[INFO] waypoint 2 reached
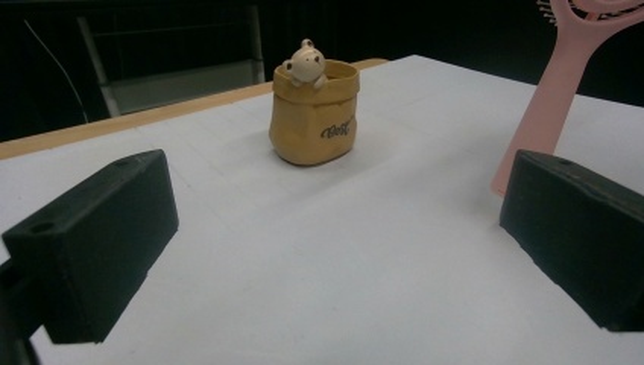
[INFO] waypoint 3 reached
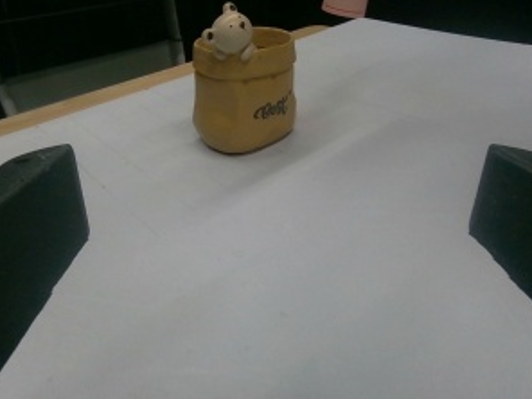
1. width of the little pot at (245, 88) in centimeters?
I'd say 7.4 centimeters.
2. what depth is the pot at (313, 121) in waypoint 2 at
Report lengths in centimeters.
28.0 centimeters or so.
